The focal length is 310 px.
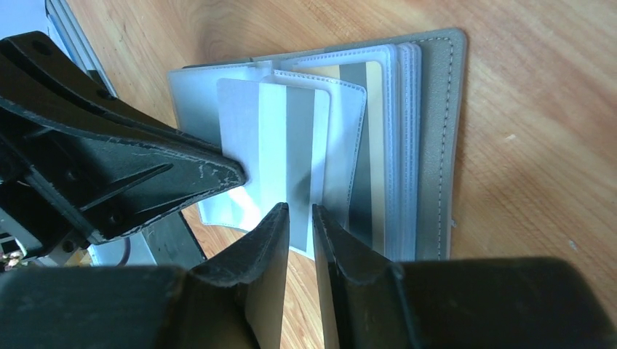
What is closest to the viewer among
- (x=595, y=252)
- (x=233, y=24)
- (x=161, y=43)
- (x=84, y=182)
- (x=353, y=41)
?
(x=595, y=252)

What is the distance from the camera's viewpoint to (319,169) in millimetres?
138

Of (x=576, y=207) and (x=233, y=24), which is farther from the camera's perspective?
(x=233, y=24)

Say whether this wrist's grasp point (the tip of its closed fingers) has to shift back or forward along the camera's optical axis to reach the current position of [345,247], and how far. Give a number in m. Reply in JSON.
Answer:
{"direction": "back", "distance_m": 0.060}

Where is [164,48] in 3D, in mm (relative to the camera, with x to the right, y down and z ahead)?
(-113, -100, 249)

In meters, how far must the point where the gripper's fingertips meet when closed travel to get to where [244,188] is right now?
0.034

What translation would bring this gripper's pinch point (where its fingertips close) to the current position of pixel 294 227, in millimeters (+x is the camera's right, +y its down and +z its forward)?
(0, 10, 10)

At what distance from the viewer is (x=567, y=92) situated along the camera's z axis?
87 millimetres

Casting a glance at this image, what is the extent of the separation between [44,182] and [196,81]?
3.29 inches

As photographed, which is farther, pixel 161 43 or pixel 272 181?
pixel 161 43

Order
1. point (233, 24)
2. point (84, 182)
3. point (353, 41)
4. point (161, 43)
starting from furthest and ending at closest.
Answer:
point (161, 43) → point (233, 24) → point (84, 182) → point (353, 41)

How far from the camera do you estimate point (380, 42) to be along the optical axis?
0.395ft

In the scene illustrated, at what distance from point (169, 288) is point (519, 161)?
10.7cm

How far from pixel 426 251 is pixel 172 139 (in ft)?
0.416

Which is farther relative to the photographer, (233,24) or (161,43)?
(161,43)

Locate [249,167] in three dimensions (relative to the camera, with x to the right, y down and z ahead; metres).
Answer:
(-0.028, -0.003, 0.160)

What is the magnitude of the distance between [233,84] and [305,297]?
5.22 inches

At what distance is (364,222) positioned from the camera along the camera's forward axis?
131mm

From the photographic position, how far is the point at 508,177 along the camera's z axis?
10.2 centimetres

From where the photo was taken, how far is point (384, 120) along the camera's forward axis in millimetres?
110

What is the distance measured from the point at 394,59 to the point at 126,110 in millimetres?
131

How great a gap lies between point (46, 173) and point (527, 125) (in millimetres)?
191

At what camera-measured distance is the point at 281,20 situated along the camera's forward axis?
155mm

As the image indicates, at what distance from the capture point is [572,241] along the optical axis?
9.4 cm

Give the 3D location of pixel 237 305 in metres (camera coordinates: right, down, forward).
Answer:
(-0.011, 0.021, 0.049)

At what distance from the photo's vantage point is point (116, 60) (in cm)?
33.0

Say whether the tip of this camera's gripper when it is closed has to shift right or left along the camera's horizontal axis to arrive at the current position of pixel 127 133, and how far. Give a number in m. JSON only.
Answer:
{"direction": "left", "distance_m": 0.077}
